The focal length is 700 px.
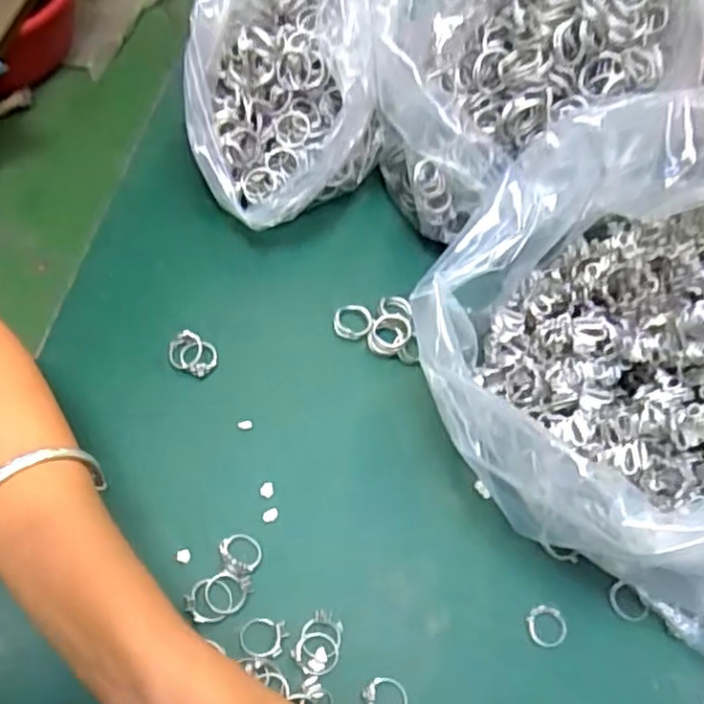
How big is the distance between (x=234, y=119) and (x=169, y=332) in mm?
137

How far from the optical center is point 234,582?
338 mm

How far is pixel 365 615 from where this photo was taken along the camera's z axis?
0.349 metres

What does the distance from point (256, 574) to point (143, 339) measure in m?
0.154

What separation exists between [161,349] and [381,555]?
171mm

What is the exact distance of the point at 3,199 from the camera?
131.4 cm

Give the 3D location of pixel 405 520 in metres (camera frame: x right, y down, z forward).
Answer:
(0.026, 0.095, 0.383)

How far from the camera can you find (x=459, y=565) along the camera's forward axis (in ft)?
1.236

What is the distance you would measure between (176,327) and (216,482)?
0.322 ft

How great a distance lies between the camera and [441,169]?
438mm

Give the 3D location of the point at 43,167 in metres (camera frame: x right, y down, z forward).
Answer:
(-0.615, -0.353, 1.372)

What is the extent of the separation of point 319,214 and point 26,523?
0.991 feet

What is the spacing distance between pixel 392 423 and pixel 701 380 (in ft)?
0.480

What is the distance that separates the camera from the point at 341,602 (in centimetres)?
34.9

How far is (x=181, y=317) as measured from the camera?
0.413m

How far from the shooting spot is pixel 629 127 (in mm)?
338

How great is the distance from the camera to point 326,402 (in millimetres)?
413

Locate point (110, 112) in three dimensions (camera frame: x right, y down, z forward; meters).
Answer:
(-0.509, -0.477, 1.480)
